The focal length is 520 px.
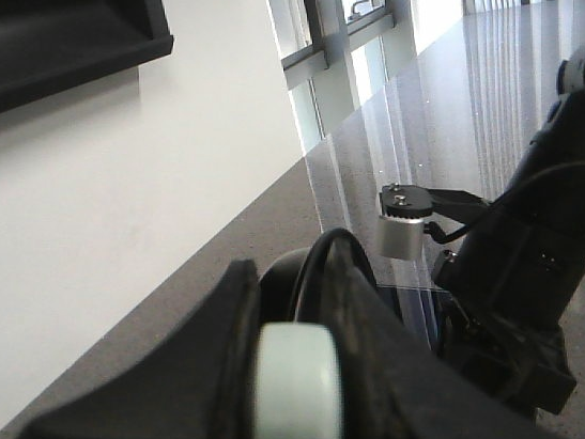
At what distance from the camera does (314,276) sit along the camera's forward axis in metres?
0.138

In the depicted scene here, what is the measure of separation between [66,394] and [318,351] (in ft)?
1.969

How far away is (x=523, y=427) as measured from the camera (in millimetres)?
67

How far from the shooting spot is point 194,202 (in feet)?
2.761

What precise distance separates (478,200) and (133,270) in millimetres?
547

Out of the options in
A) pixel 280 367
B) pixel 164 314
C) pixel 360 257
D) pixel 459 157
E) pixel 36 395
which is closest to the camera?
pixel 280 367

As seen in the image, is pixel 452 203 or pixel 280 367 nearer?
pixel 280 367

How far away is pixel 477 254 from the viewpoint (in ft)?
0.966

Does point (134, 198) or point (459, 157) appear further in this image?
point (459, 157)

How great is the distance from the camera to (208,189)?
2.853 feet

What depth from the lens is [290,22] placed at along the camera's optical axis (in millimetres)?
1853

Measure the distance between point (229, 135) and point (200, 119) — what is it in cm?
8.1

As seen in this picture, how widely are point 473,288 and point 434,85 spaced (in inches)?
50.42

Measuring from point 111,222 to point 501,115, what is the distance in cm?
82.3

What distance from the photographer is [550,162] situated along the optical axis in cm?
27.3

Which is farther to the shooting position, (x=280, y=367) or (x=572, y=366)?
(x=572, y=366)

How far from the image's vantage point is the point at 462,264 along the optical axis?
0.301 m

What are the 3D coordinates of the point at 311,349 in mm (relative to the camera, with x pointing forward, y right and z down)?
(92, 3, 22)

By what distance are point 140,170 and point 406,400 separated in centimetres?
71.1

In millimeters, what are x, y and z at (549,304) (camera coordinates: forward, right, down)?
(281, 135, 45)

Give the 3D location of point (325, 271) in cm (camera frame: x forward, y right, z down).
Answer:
(13.2, 0.8, 1.3)

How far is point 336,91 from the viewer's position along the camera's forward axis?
203.7cm

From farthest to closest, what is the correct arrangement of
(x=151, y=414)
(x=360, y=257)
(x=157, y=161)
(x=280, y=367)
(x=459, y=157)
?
(x=459, y=157)
(x=157, y=161)
(x=360, y=257)
(x=280, y=367)
(x=151, y=414)
